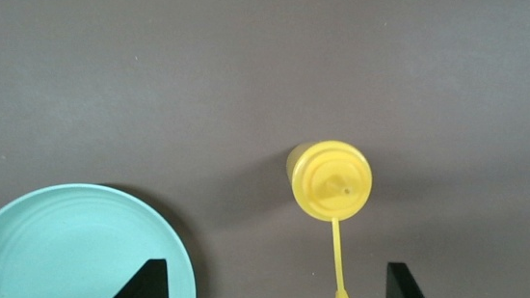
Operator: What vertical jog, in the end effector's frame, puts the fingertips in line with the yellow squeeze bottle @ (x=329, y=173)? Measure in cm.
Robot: 3.1cm up
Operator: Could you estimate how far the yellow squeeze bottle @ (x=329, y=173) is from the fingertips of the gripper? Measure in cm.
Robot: 6.7cm
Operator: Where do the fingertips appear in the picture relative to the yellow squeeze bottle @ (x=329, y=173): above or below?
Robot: below
